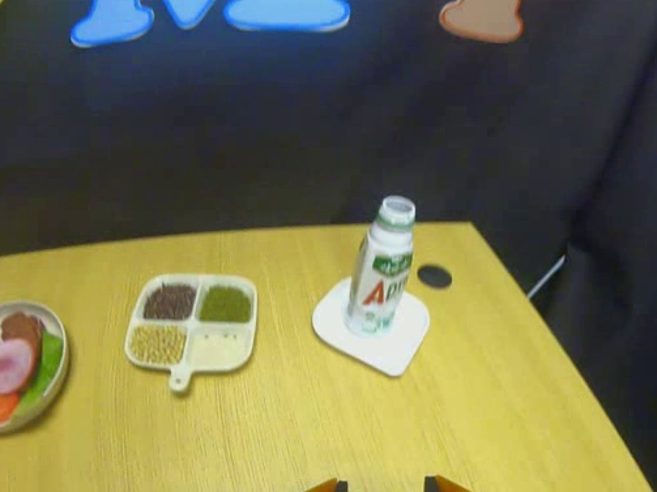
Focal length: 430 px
Please determine how far apart the spot at pixel (276,315) and the spot at pixel (499,345) are. (in mm)
Answer: about 318 millimetres
Is the spot at pixel (97,392) farther from the camera than the spot at pixel (276,315), or is it the other way around?
Answer: the spot at pixel (276,315)
Could you check if the spot at pixel (340,355) is closer to the camera than 800 millimetres? Return a boolean.
Answer: true
What's the straight distance from the spot at pixel (85,431) over to the spot at pixel (97,392)? (in mm)
Answer: about 59 millimetres
Which has the lower depth value, the spot at pixel (588,470) or the spot at pixel (499,345)?
Answer: the spot at pixel (588,470)
Based on this photo, what's the distance between the spot at pixel (588,470) and the spot at pixel (139,461)? (in mm)
Answer: about 517 millimetres
Range to the spot at pixel (85,431)? (in mm)
Answer: about 368 millimetres
